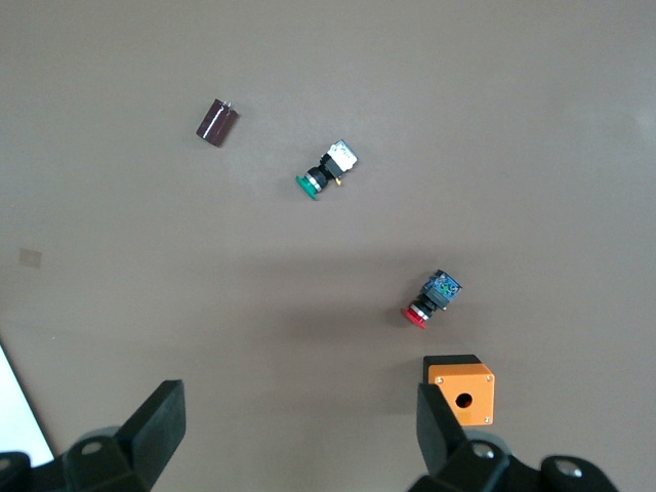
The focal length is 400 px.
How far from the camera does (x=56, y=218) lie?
0.530 meters

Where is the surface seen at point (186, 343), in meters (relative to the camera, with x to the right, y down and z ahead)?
(-0.204, 0.136, 0.558)

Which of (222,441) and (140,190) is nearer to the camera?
(140,190)

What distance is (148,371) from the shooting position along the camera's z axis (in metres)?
0.564

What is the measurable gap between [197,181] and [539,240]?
470mm

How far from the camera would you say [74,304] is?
548 millimetres

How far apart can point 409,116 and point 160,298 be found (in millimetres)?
417

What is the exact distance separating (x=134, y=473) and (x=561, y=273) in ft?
1.900

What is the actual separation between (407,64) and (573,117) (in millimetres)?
231

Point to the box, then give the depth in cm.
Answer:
[464, 385], 50.4 cm

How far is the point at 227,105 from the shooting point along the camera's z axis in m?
0.504

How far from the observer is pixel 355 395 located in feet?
1.875

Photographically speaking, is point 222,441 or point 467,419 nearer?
point 467,419

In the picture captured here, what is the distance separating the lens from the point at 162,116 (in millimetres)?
512

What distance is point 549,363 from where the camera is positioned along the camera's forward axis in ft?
1.860

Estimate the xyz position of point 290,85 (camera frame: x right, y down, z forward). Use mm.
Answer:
(-51, -208, 508)

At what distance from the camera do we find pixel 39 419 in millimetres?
572

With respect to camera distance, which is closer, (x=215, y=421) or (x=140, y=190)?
(x=140, y=190)
